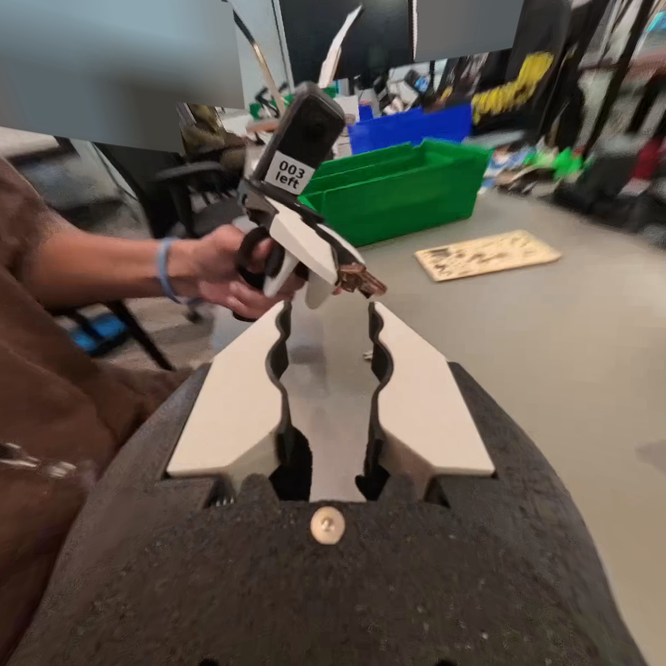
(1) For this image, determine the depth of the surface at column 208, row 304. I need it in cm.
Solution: The surface at column 208, row 304 is at a depth of 165.3 centimetres.
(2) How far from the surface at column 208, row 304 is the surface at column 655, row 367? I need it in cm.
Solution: The Euclidean distance from the surface at column 655, row 367 to the surface at column 208, row 304 measures 175.0 centimetres.
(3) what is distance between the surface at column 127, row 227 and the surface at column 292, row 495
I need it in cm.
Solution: The actual distance between the surface at column 127, row 227 and the surface at column 292, row 495 is close to 403.4 centimetres.
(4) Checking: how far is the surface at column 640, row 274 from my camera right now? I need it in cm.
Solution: The distance from the camera to the surface at column 640, row 274 comes out to 32.8 centimetres.
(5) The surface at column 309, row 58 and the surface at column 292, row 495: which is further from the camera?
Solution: Of the surface at column 309, row 58 and the surface at column 292, row 495, the one sitting further away is the surface at column 309, row 58.
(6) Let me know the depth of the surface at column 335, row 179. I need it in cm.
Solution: The surface at column 335, row 179 lies at roughly 57.9 centimetres from the camera.
